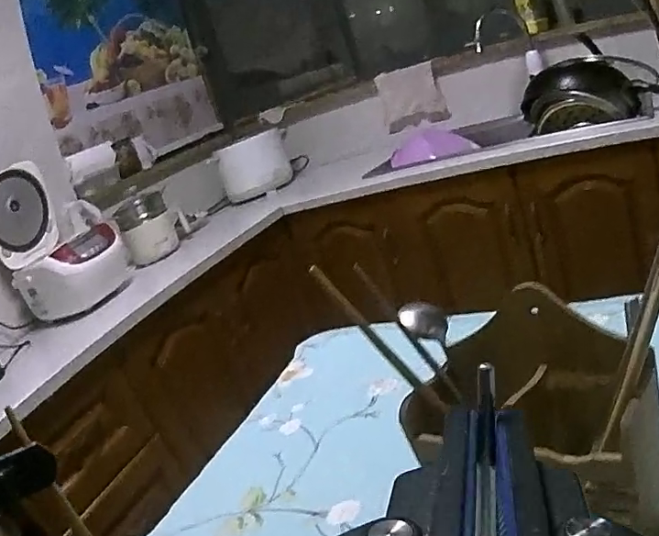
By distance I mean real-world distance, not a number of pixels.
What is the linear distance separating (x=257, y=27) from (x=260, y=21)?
0.088ft

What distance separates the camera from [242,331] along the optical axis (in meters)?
1.438

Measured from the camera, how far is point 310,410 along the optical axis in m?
0.606

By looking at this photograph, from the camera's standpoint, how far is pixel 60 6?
1.668 m

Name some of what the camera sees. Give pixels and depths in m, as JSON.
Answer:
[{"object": "rice cooker", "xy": [64, 261], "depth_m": 1.238}, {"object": "spoon", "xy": [423, 320], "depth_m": 0.358}]

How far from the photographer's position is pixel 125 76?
1.900 meters

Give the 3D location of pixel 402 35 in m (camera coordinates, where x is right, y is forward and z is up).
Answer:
(0.228, 1.871, 0.823)

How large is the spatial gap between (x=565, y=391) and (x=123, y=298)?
116.9 cm

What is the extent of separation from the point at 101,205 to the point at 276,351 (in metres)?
0.706

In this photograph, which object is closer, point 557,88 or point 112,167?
point 557,88

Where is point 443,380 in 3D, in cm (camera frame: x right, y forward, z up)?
(6.9, 33.7, -6.9)

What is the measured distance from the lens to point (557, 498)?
0.269 ft

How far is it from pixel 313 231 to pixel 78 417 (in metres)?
0.811

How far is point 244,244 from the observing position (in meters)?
1.483

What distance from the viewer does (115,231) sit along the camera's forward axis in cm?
137.3

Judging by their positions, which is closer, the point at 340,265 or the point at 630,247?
the point at 630,247

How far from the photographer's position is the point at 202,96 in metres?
2.211

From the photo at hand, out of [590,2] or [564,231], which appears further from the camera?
[590,2]
